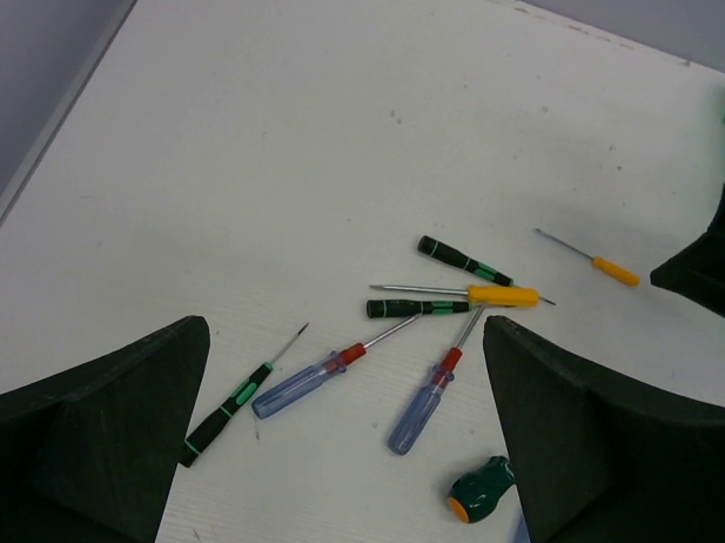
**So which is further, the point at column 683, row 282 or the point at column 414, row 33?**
The point at column 414, row 33

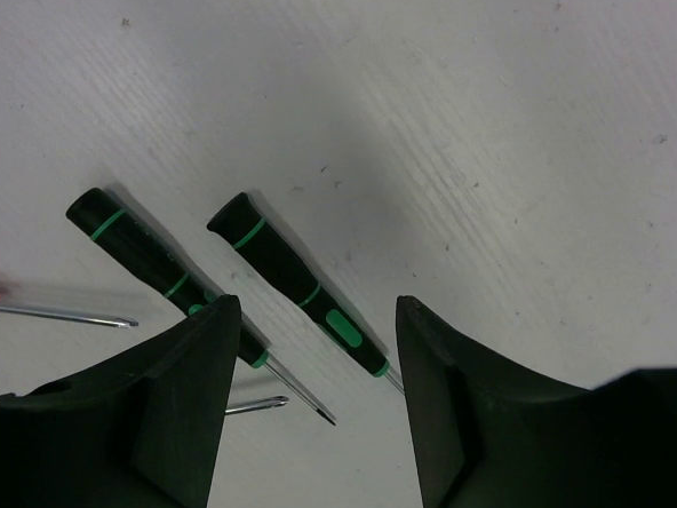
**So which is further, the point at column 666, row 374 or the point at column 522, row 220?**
The point at column 522, row 220

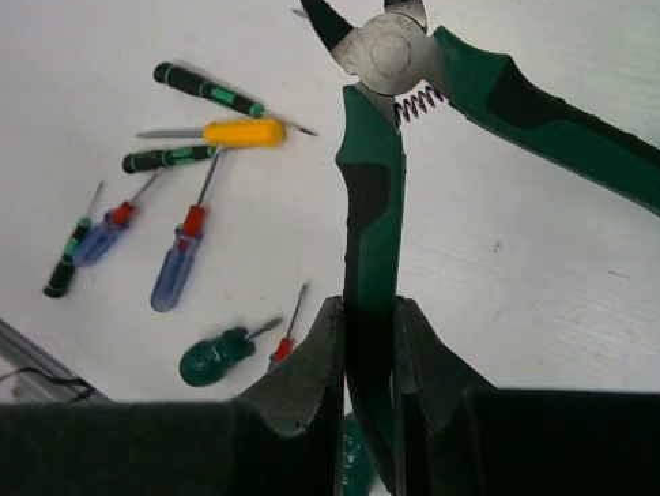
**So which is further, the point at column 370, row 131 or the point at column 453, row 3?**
The point at column 453, row 3

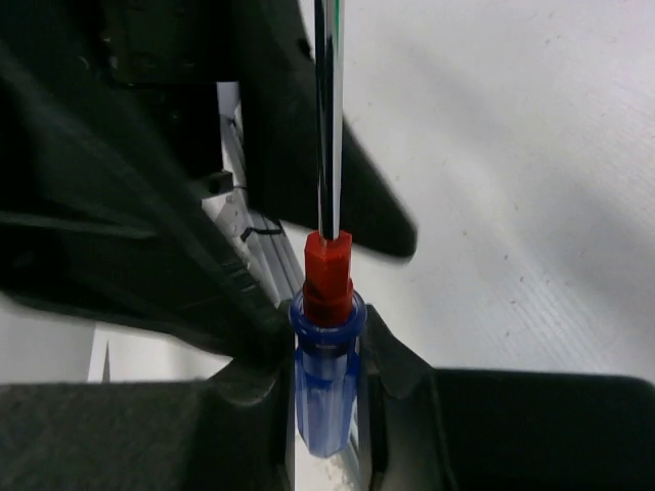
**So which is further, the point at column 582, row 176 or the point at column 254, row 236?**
The point at column 254, row 236

